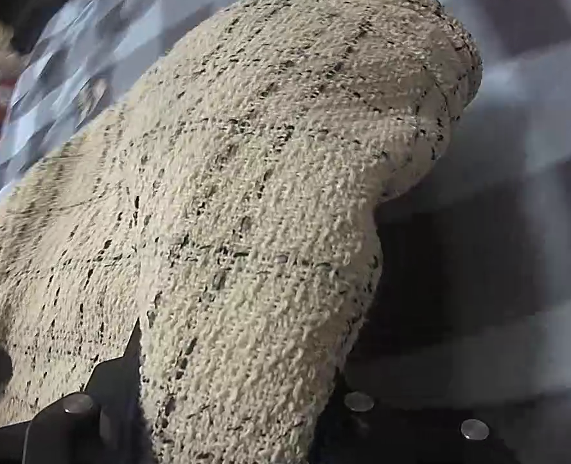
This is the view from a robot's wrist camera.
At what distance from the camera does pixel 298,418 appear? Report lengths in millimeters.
79
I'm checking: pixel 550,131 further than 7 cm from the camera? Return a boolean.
true
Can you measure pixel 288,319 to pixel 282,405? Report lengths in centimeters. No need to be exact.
2
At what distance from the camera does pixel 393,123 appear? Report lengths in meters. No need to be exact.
0.10
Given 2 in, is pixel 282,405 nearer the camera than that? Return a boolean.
false
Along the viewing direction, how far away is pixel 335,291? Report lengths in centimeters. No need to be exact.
8
